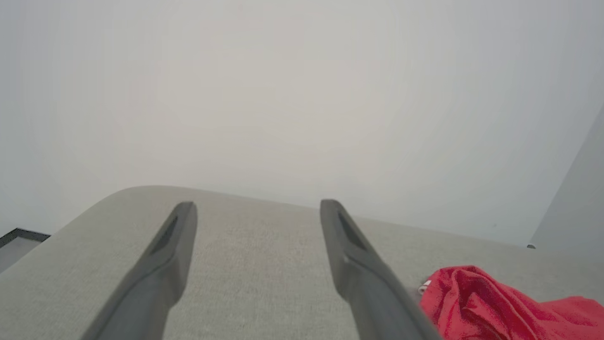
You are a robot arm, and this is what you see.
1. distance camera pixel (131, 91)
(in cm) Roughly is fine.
approx. 63 cm
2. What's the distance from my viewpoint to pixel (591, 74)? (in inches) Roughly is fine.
approx. 25 in
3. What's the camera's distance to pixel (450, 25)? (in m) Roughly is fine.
approx. 0.59 m
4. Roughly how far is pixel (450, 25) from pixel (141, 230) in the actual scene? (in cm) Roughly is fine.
approx. 62 cm
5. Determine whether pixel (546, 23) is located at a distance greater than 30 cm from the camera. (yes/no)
yes
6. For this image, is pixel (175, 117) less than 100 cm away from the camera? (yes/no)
yes
